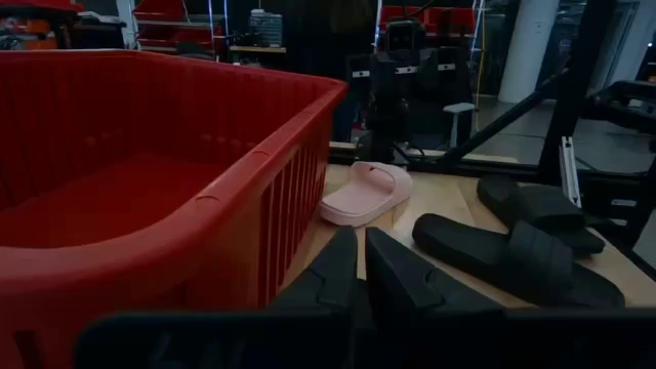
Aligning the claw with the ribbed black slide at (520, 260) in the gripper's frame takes 8.0 inches to the right and 5.9 inches down.
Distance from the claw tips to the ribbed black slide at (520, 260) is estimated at 13.4 inches.
